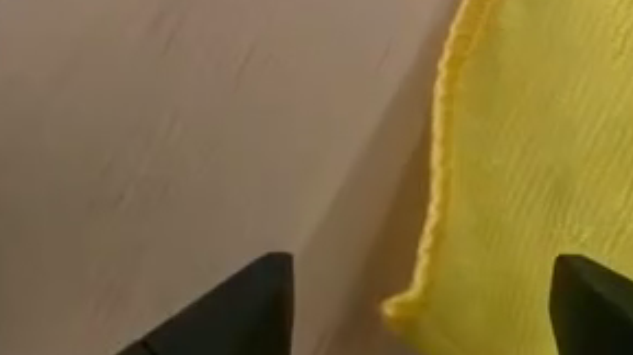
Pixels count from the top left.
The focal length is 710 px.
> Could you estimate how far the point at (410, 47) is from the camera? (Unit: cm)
Looks like 12.2 cm.
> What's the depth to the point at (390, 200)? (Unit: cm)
Approximately 12.4 cm.
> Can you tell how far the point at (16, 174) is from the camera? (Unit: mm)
It's roughly 123 mm from the lens.
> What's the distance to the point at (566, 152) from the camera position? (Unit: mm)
Approximately 124 mm.
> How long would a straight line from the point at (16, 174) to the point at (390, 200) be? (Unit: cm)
Around 6.3 cm.
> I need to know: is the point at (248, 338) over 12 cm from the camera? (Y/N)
N.
